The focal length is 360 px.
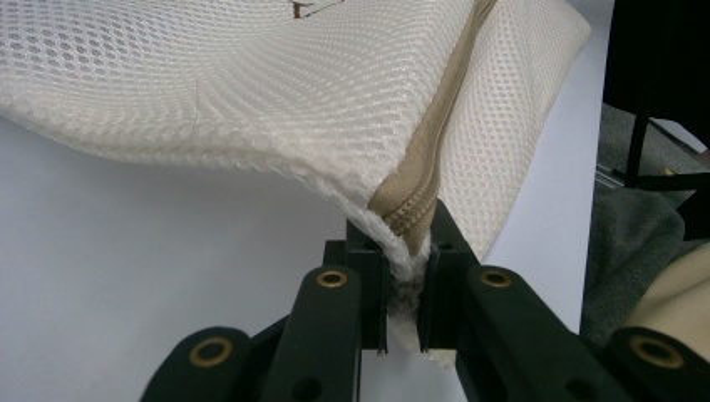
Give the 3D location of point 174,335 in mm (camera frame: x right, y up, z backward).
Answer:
(-71, -53, -142)

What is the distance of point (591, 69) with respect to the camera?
0.240 metres

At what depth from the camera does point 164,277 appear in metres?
0.155

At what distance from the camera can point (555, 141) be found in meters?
0.204

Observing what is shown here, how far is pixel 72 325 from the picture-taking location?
0.488 feet

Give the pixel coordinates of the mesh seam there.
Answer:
[402,253]

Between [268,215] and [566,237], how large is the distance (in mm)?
140

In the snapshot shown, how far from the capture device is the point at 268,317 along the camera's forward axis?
0.465 ft

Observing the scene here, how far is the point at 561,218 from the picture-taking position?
0.576 ft

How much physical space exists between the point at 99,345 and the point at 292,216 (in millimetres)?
92

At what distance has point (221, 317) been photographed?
14.3cm

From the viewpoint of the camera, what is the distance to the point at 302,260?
155mm

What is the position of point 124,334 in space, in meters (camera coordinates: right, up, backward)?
(-0.093, -0.053, -0.145)
